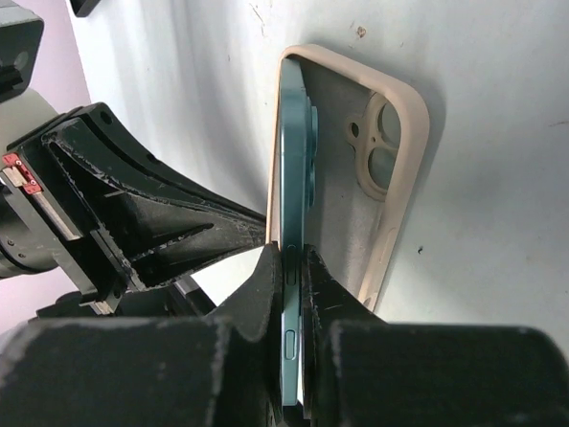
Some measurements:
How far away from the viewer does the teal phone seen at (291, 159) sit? roughly 4.3 inches
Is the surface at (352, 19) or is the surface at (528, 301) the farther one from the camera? the surface at (352, 19)
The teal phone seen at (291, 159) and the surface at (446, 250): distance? roughly 2.6 inches
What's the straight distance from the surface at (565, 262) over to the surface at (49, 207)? roughly 8.1 inches
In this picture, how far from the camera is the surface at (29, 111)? roughly 7.5 inches
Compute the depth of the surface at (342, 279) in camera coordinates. roughly 7.3 inches
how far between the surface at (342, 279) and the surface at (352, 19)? roughly 4.5 inches
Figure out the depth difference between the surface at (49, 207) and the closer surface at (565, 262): roughly 3.2 inches
